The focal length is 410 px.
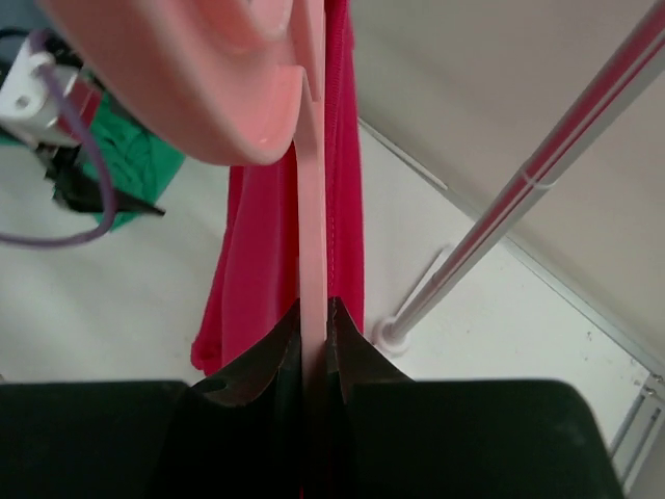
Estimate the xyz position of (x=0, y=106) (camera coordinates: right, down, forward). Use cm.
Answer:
(-19.7, -8.6, 24.0)

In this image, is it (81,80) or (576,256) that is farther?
(576,256)

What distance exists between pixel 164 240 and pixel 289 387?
645 mm

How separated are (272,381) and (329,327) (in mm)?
37

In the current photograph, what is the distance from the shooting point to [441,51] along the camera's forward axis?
0.591 m

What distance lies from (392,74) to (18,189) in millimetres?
645

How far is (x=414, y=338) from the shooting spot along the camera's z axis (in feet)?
2.120

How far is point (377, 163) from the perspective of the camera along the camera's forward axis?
30.19 inches

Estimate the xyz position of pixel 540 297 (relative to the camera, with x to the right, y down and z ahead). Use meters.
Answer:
(0.355, 0.078, 0.703)

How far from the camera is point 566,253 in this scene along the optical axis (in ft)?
2.262

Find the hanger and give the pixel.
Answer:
(313, 229)

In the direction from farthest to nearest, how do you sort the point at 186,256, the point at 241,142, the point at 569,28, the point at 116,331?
1. the point at 186,256
2. the point at 116,331
3. the point at 569,28
4. the point at 241,142

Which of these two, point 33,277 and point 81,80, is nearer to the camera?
point 81,80

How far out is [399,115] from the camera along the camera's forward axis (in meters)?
0.748

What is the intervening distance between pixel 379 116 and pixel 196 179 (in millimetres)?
360

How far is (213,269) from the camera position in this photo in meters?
0.649

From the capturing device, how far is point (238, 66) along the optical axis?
0.229 feet

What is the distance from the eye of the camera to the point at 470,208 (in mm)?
755
